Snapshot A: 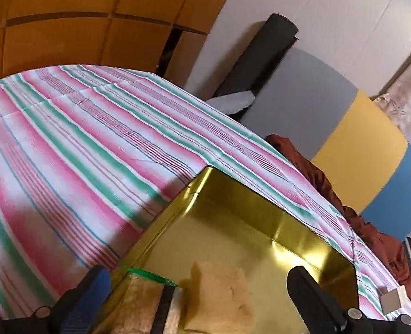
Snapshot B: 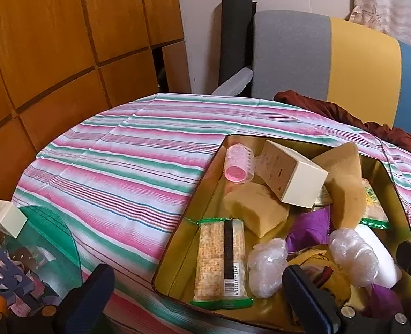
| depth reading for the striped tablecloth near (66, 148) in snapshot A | 26.0 cm |
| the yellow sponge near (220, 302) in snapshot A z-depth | 15.5 cm |
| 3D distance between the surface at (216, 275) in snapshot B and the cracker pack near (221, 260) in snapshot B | 1.6 cm |
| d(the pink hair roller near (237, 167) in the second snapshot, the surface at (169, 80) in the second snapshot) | 103.7 cm |
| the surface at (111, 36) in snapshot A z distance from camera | 63.2 cm |
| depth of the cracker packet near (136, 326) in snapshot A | 12.2 cm |
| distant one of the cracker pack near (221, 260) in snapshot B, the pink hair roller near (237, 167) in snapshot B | The pink hair roller |
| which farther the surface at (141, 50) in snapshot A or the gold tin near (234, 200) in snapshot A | The surface at (141, 50) in snapshot A |
